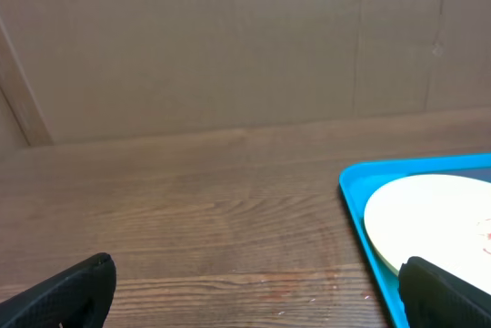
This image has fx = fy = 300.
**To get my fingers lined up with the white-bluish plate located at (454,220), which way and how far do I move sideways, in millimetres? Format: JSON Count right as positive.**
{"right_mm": 215}

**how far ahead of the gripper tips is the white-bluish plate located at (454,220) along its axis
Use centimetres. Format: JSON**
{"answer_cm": 19.3}

